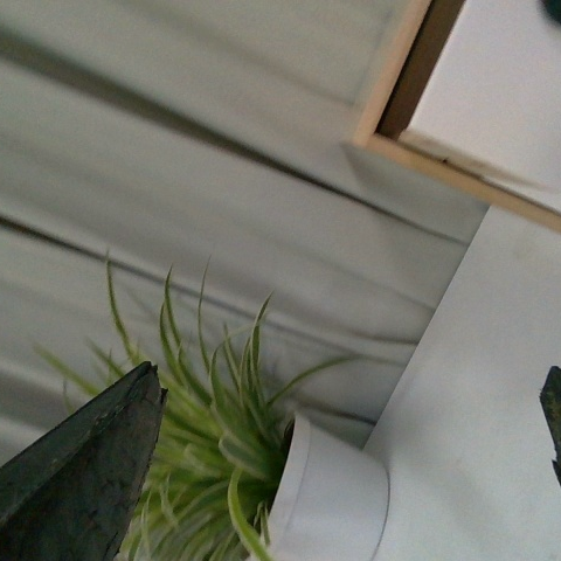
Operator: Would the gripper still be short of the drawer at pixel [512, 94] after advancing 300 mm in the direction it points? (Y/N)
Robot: N.
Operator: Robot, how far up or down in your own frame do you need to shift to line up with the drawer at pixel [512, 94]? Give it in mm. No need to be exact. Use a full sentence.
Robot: The end-effector-frame vertical offset from the gripper line to the drawer at pixel [512, 94] comes out to 38 mm up.
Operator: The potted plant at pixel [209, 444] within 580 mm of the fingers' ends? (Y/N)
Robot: Y.
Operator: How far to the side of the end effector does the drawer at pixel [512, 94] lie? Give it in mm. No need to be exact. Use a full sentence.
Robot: To be in line with the drawer at pixel [512, 94], the fingertips should slide 82 mm to the right.
